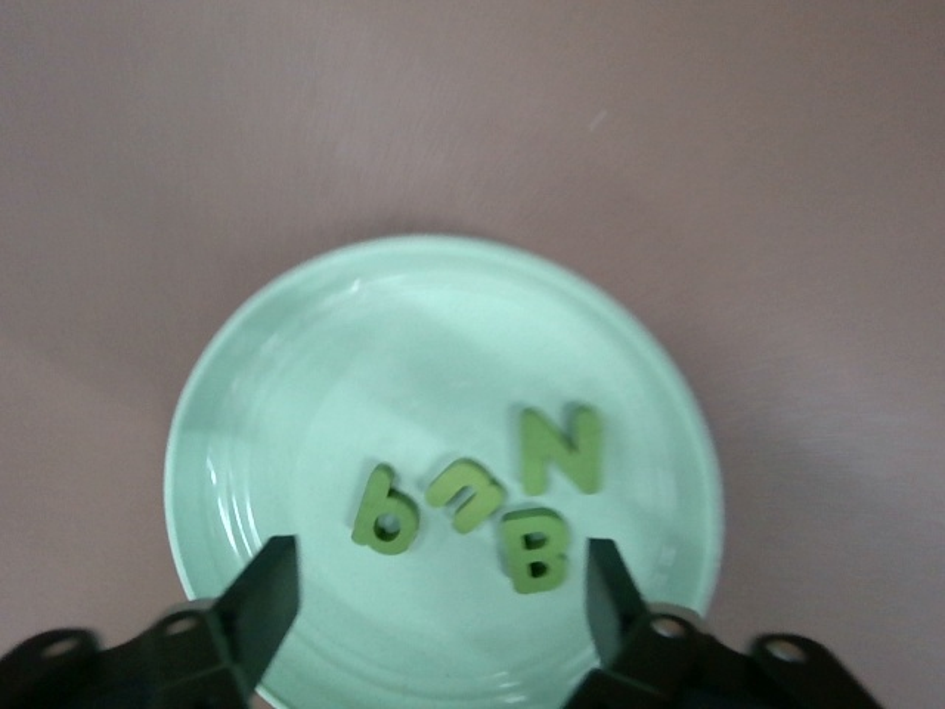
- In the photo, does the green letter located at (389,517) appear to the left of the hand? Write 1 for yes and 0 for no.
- 1
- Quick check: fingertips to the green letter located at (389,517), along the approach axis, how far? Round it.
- 6 cm
